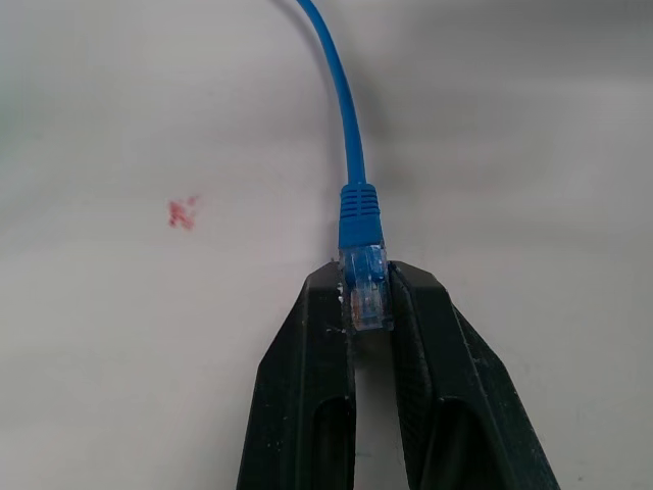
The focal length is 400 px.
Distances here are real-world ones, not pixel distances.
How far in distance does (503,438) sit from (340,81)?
0.11 metres

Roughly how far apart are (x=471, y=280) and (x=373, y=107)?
6.4 centimetres

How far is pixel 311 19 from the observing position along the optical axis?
0.15 m

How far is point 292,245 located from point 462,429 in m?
0.07

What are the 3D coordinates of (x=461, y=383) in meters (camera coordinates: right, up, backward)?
(0.021, -0.021, -0.062)

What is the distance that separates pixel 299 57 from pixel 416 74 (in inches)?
1.66

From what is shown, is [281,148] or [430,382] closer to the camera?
[430,382]

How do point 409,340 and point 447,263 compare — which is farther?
point 447,263

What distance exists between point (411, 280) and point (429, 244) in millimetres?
30

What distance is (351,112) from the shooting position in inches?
4.67

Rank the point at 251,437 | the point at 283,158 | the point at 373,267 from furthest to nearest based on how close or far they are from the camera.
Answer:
the point at 283,158, the point at 373,267, the point at 251,437

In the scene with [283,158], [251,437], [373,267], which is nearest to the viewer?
[251,437]

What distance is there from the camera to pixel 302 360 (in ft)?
0.22

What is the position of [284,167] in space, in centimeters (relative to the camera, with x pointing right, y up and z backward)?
(-1.3, 2.4, -12.5)

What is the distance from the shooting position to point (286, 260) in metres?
0.11

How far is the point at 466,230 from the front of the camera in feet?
0.36

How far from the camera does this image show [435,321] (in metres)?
0.07

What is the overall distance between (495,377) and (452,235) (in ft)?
0.17

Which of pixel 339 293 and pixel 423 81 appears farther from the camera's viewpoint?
pixel 423 81

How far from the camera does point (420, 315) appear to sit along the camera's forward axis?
2.85 inches

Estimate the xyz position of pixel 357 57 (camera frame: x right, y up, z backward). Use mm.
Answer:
(11, 67, -143)

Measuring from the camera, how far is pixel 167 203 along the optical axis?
4.89 inches

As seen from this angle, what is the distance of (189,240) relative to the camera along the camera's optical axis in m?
0.12
